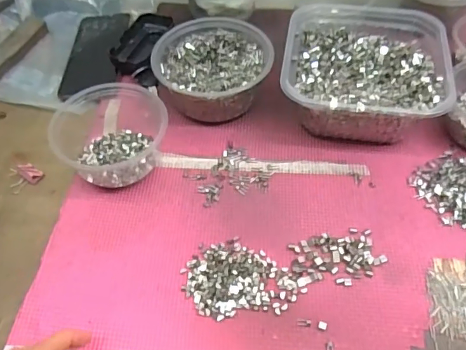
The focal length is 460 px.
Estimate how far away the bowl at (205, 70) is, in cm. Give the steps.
Edge pixels: (150, 65), (273, 65)
Physical span ~ 14.3 cm
Apparent span = 273 - 150 = 123 px
Depth = focal length * physical span / apparent span = 460 * 14.3 / 123 = 53.5 cm
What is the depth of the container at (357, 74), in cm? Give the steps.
Edge pixels: (279, 76), (454, 76)
Physical span ~ 20.1 cm
Apparent span = 454 - 279 = 175 px
Depth = focal length * physical span / apparent span = 460 * 20.1 / 175 = 52.8 cm
